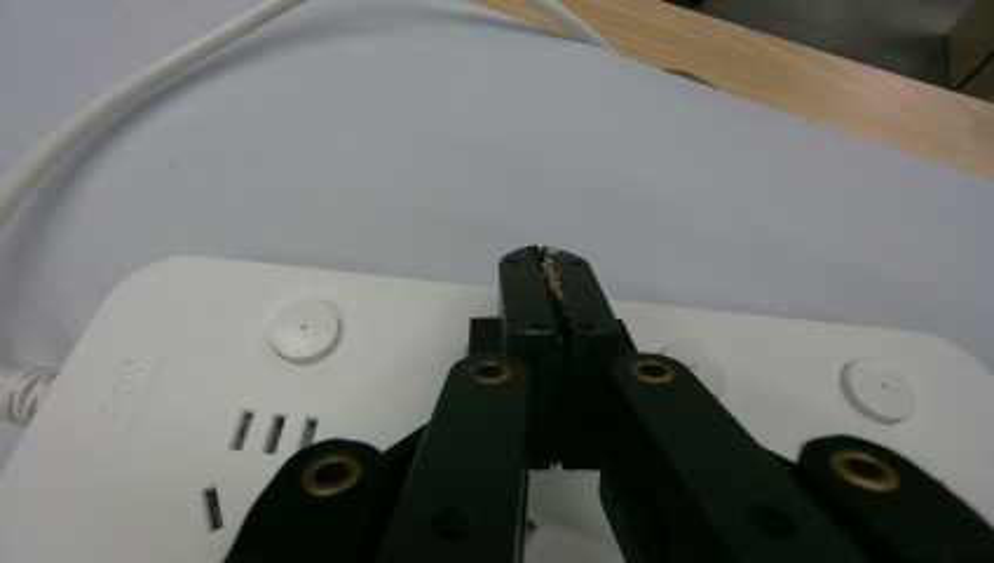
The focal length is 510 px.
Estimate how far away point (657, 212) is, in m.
0.181
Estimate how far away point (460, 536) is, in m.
0.050
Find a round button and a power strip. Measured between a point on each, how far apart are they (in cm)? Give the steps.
Round button: at (305, 331), depth ~ 11.0 cm
Power strip: at (242, 360), depth ~ 10.7 cm
Gap in the image plane ~ 1.4 cm
Depth gap = 11.0 - 10.7 = 0.3 cm
Distance = sqrt(gap in the image plane**2 + depth gap**2) = sqrt(1.4**2 + 0.3**2) = 1.4 cm
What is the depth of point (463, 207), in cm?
17.6
